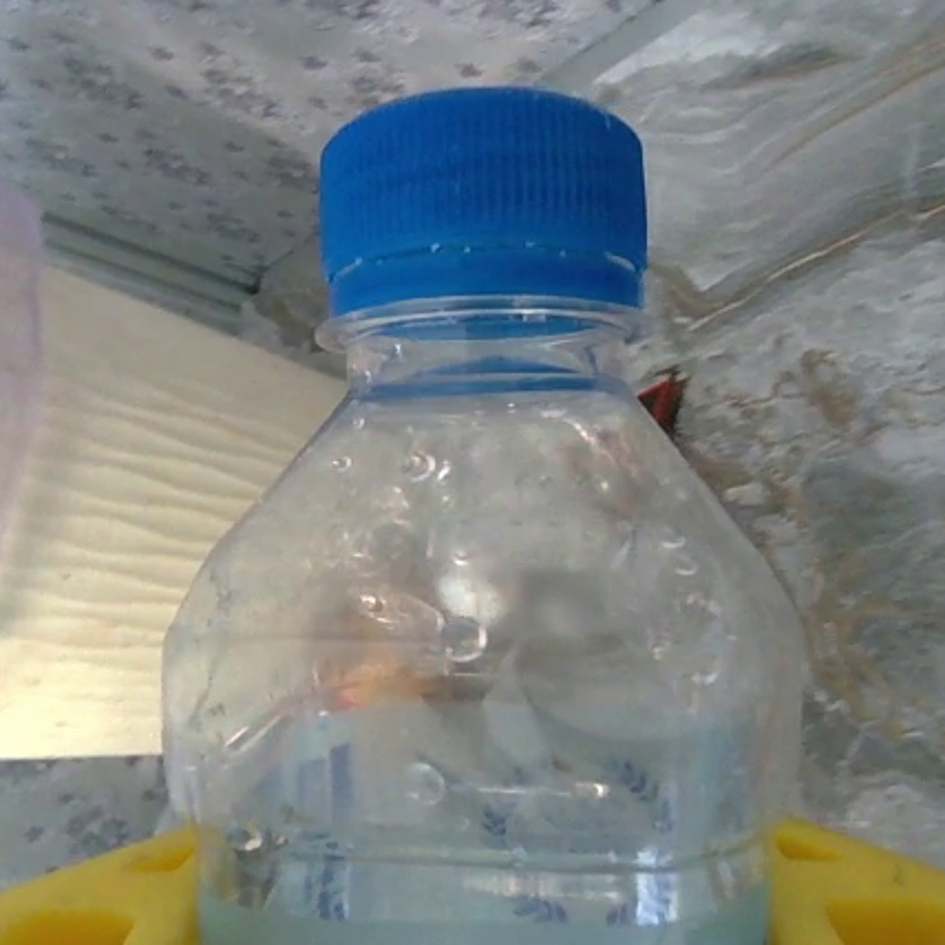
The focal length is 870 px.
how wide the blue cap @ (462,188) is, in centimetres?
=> About 1.9 cm, judging by the image.
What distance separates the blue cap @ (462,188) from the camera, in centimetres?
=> Looks like 7.7 cm.
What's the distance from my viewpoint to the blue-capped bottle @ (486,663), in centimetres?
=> Looks like 6.6 cm.
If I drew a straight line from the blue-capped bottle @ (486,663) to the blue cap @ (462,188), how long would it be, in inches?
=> My estimate is 1.7 in.
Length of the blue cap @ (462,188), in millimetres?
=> Approximately 32 mm.
